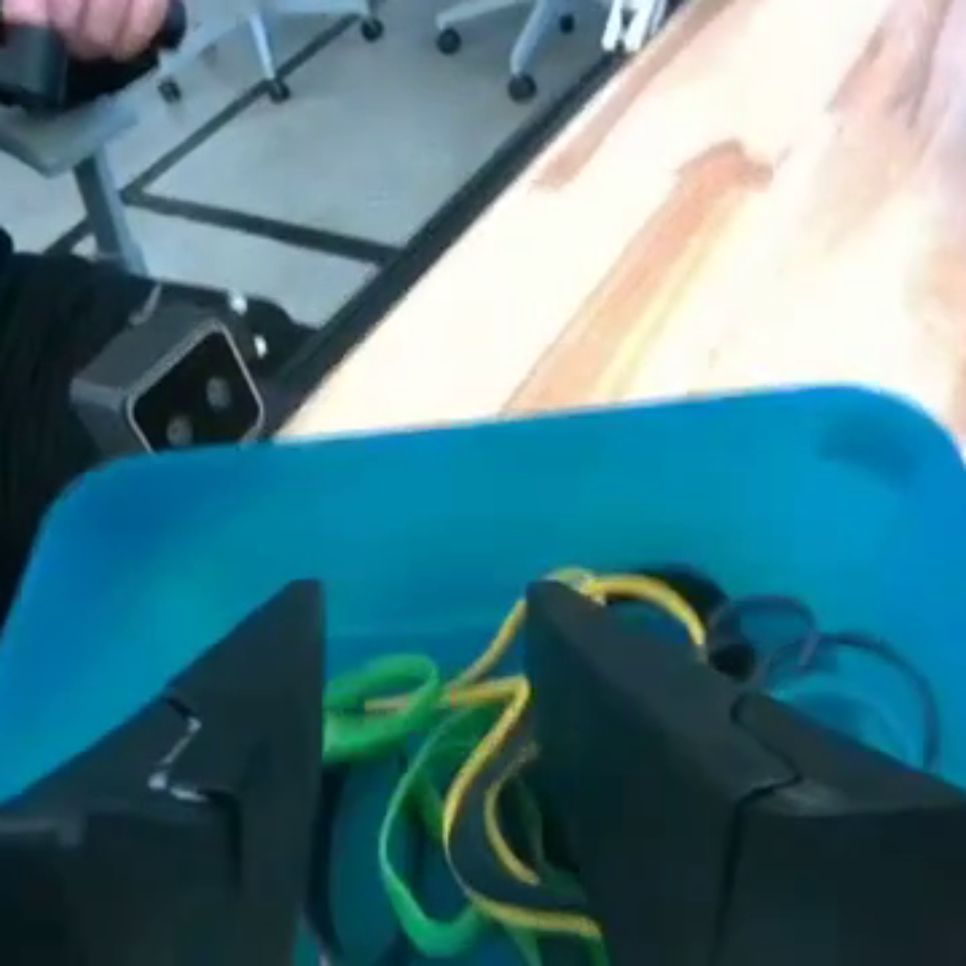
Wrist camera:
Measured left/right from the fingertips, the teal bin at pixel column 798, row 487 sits 8.4 cm right.
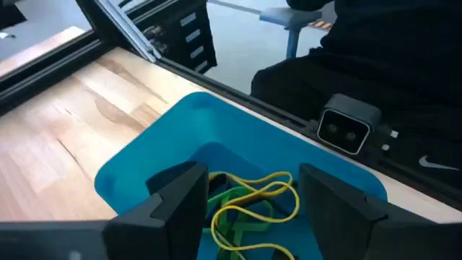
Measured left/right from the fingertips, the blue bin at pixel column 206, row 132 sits 4.1 cm left.
